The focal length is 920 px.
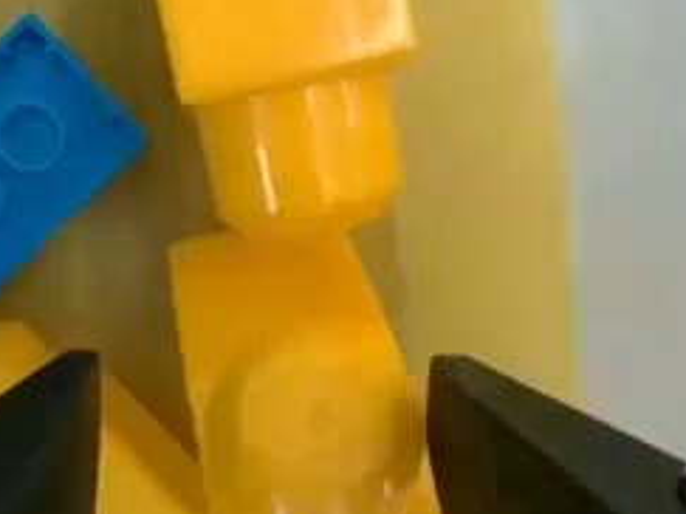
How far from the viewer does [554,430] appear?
3.47 inches

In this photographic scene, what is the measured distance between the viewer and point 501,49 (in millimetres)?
187

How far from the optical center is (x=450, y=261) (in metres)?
0.19

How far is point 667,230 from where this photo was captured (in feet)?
0.64

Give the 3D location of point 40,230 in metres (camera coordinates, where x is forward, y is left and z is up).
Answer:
(0.162, 0.055, 0.005)

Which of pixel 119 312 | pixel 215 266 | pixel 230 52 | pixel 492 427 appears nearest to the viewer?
pixel 492 427

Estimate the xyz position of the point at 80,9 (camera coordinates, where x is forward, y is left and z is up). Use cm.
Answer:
(17.3, 5.1, 4.8)

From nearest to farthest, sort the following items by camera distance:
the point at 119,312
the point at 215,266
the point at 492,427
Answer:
1. the point at 492,427
2. the point at 215,266
3. the point at 119,312

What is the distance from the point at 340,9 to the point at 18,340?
3.33 inches

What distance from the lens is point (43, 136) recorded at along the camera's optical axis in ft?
0.53

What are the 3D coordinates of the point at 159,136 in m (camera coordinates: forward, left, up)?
(0.177, 0.036, 0.024)

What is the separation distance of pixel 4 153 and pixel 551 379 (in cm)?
11.6

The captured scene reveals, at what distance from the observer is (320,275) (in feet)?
0.45

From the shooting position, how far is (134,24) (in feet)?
0.57

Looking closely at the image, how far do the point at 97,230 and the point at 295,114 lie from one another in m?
0.07

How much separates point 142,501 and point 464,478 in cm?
6.6

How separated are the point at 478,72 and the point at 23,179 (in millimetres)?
90

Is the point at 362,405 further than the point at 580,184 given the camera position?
No

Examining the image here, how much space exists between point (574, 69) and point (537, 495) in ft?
0.41

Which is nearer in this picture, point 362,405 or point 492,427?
point 492,427

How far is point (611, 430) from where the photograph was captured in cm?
8.9

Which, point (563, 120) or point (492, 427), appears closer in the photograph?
point (492, 427)

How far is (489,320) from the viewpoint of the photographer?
0.19m
